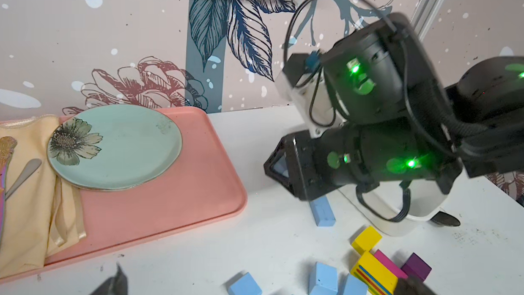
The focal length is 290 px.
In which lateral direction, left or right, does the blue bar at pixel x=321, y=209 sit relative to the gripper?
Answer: right
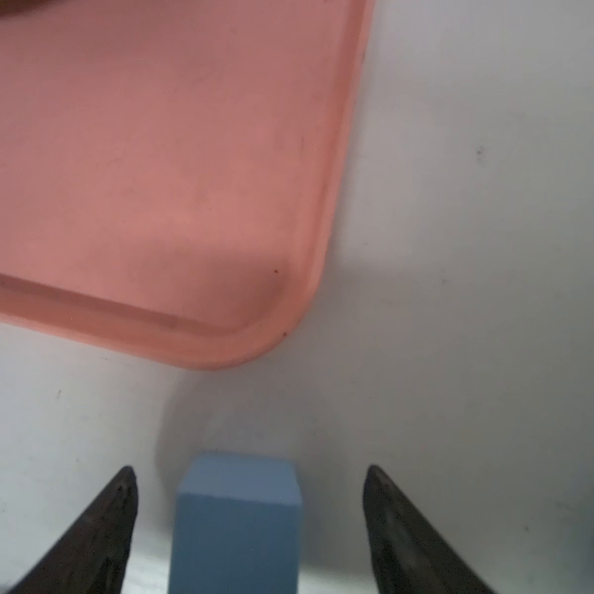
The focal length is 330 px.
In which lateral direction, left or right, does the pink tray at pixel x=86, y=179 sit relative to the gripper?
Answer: left
